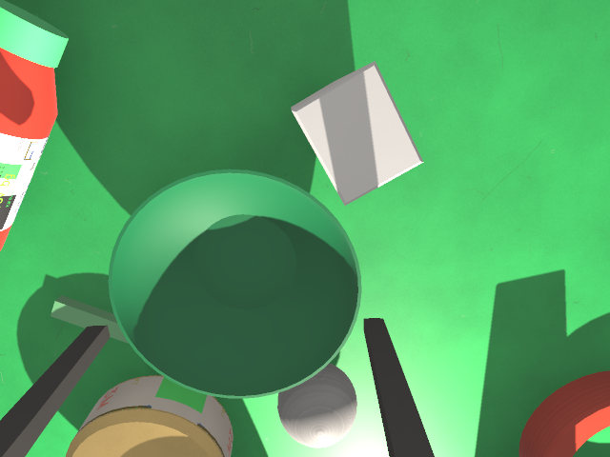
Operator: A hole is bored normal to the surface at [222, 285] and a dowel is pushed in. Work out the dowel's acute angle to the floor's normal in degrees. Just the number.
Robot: 0
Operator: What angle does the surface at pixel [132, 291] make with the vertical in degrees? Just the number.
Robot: 29
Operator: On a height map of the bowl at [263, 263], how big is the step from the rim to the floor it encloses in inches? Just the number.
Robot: 1.4
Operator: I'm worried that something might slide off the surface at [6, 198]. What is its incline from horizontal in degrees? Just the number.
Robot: 73
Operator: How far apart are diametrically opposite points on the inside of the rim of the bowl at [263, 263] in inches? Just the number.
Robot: 4.2
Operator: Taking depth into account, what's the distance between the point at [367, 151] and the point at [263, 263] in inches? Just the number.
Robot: 4.6
